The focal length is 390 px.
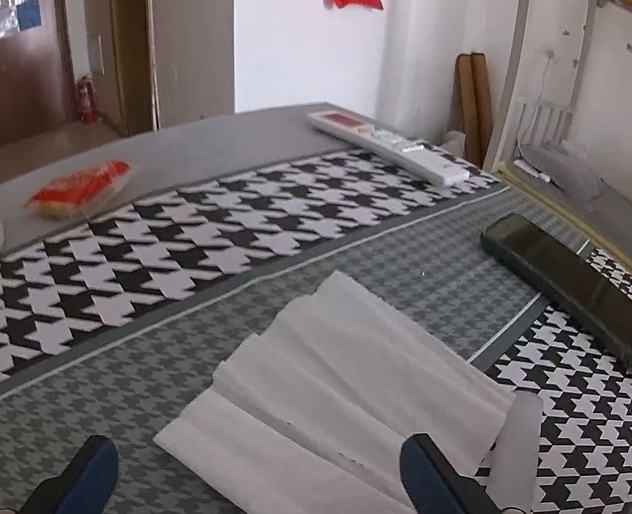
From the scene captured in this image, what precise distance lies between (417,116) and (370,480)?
2085 millimetres

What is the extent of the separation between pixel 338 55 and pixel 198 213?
1414mm

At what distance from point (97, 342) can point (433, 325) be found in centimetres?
17.5

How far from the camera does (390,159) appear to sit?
0.373m

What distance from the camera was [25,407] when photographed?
12.7cm

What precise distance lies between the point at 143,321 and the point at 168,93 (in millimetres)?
1819

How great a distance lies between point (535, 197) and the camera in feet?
3.982

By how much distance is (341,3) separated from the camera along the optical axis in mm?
1217

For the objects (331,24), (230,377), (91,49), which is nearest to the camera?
(230,377)

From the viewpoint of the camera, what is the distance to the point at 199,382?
0.508 feet

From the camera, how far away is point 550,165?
4.266 ft

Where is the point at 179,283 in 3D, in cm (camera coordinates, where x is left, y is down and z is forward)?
(7.6, 1.4, 20.5)

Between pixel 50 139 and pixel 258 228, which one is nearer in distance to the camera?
pixel 258 228

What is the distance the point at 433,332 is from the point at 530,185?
1.315 metres

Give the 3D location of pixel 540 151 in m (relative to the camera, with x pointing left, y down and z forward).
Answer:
(-0.929, -0.469, 1.357)

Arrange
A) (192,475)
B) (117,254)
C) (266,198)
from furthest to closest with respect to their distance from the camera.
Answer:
(266,198) > (117,254) > (192,475)

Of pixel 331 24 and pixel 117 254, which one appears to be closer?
pixel 117 254

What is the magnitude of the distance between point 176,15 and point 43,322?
5.449ft

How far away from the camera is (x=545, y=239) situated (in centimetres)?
28.0

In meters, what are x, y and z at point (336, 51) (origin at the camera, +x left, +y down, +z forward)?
(-0.109, -0.834, 1.402)

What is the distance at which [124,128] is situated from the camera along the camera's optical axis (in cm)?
245.2

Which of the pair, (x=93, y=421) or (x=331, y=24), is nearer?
(x=93, y=421)

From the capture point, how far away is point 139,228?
24.5cm
